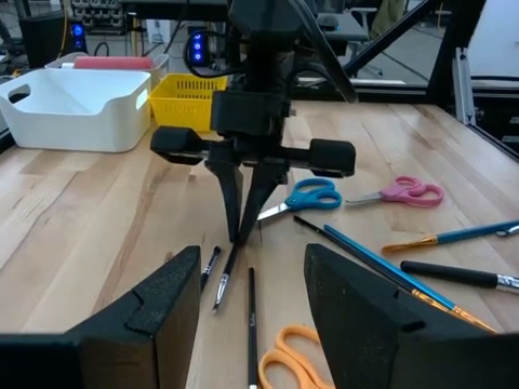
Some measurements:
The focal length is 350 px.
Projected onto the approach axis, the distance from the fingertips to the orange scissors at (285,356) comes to 86 mm.
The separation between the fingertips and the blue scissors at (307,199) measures 296 mm.
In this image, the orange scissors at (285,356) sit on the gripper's right.
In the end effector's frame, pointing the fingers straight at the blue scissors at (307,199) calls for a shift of 84 mm right and 80 mm down.
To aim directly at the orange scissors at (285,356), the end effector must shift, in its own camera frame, down.
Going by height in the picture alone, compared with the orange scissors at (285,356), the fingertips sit higher.
